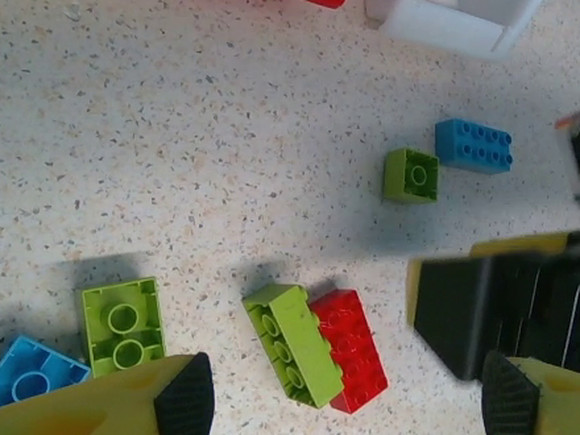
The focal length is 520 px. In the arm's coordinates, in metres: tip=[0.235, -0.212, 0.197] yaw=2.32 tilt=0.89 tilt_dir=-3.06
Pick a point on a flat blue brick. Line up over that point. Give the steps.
Flat blue brick: pixel (23, 373)
Spot straight below the gripper: (118, 326)
Gap right in the image ≈ -0.034 m
Gap up in the image ≈ -0.018 m
Image right, in the arm's axes = (cos(yaw), sin(yaw)) = (cos(2.32), sin(2.32)) = (-0.681, 0.732)
Image up, in the arm's axes = (-sin(yaw), cos(yaw)) = (-0.732, -0.681)
Move = gap right × image right + gap up × image up = -0.034 × (-0.681, 0.732) + (-0.018) × (-0.732, -0.681) = (0.036, -0.013) m
Goal = tip + move = (0.235, -0.212) + (0.036, -0.013) = (0.271, -0.225) m
Distance to move = √(0.036² + (-0.013)²) = 0.038 m
Lined up already (within 0.02 m)? 0.038 ≥ 0.02, so no
